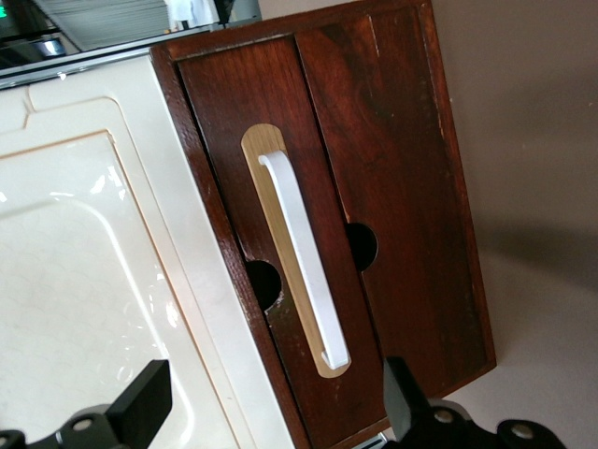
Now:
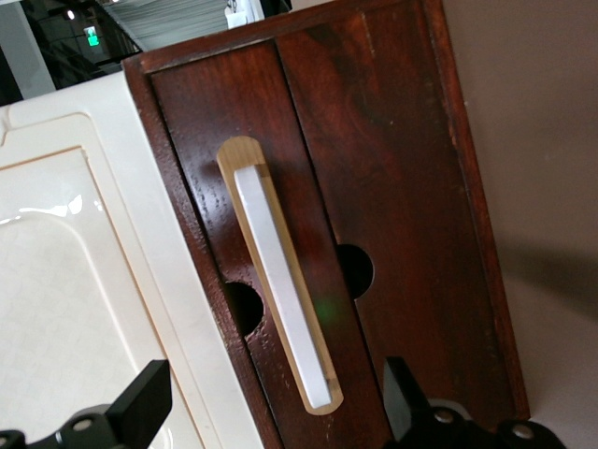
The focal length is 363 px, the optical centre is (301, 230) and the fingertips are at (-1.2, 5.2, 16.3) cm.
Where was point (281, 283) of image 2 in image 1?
[308, 258]
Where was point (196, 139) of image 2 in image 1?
[222, 126]
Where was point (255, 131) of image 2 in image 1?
[276, 119]
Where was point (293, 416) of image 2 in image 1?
[307, 381]
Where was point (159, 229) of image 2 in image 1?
[185, 212]
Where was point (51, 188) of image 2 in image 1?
[76, 172]
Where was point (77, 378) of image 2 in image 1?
[101, 362]
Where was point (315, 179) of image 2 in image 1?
[328, 164]
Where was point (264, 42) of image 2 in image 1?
[284, 37]
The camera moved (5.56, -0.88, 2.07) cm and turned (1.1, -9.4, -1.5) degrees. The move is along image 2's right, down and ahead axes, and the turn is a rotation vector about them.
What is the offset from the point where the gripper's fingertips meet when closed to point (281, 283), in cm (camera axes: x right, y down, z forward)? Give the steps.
Match in image 1: (308, 258)
Lens distortion: small
Without the rotation = (308, 258) rotated by (-1.1, 9.4, 1.5) degrees = (368, 267)
Disparity in x = 368 - 281 = 87 px
Pixels from centre = 368 - 301 = 67 px
Depth = (focal length · move right - pixels from centre · move ahead) / disparity = (363 · 5.56 - 67 · 2.07) / 87 = (2018.28 - 138.69) / 87 = 1879.59 / 87 = 21.6 cm
Right of the camera = (x - centre x) · depth / focal length = (281 - 301) · 21.6 / 363 = -1.2 cm
Down from the camera = (y - centre y) · depth / focal length = (283 - 230) · 21.6 / 363 = 3.2 cm
From the fingertips = (right, down, depth) - fingertips = (-1.2, 3.2, 21.6) - (-1.2, 5.2, 16.3) = (0.0, -2.0, 5.3) cm
Between the fingers? no
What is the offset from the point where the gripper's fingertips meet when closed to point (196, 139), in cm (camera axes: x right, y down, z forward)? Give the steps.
Match in image 1: (222, 126)
Lens distortion: small
Without the rotation = (222, 126) rotated by (-1.1, 9.4, 1.5) degrees = (286, 134)
Disparity in x = 286 - 196 = 90 px
Pixels from centre = 286 - 301 = -15 px
Depth = (focal length · move right - pixels from centre · move ahead) / disparity = (363 · 5.56 - (-15) · 2.07) / 90 = (2018.28 - (-31.05)) / 90 = 2049.33 / 90 = 22.8 cm
Right of the camera = (x - centre x) · depth / focal length = (196 - 301) · 22.8 / 363 = -6.6 cm
Down from the camera = (y - centre y) · depth / focal length = (139 - 230) · 22.8 / 363 = -5.7 cm
From the fingertips = (right, down, depth) - fingertips = (-6.6, -5.7, 22.8) - (-1.2, 5.2, 16.3) = (-5.4, -10.9, 6.5) cm
Between the fingers? no
